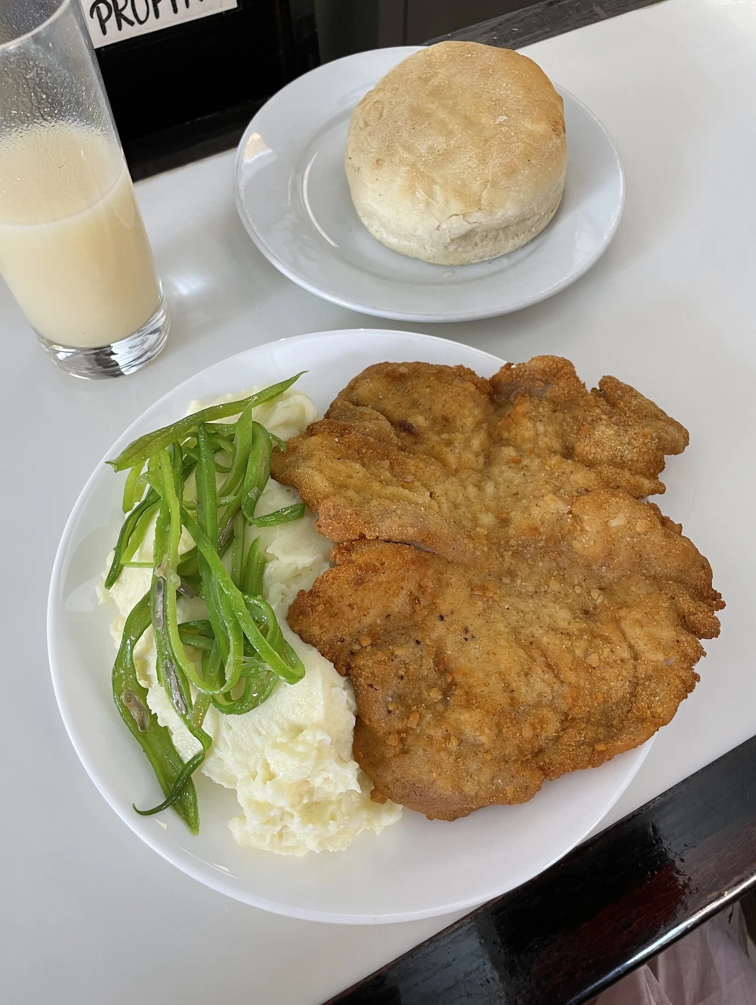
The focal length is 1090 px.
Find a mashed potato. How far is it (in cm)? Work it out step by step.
Pixel: (294, 719)
Opposite edges: (229, 397), (297, 851)
Size in pixels = √((297 − 229)² + (851 − 397)²) = 459 px
Real size ≈ 16.3 cm
Depth = focal length × real size ÷ size in pixels = 1090 × 16.3 ÷ 459 = 38.7 cm
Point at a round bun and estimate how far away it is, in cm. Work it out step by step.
Pixel: (458, 153)
Opposite edges: (371, 233), (544, 74)
Size in pixels = √((544 − 371)² + (233 − 74)²) = 235 px
Real size ≈ 11.5 cm
Depth = focal length × real size ÷ size in pixels = 1090 × 11.5 ÷ 235 = 53.3 cm
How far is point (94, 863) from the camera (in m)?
0.413
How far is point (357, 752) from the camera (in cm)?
39.7
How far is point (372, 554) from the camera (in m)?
0.406
